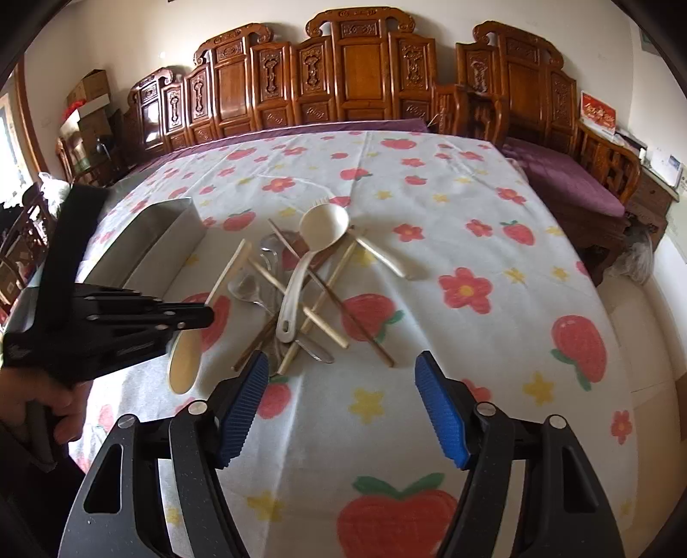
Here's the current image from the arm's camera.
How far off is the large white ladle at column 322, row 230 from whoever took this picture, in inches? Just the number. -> 11.4
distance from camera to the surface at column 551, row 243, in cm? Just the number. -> 26.5
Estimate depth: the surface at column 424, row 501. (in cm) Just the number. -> 12.1
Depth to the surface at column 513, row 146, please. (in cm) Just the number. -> 75.7
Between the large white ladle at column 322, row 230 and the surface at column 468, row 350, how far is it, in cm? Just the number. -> 19.4
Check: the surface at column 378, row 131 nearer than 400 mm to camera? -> No.
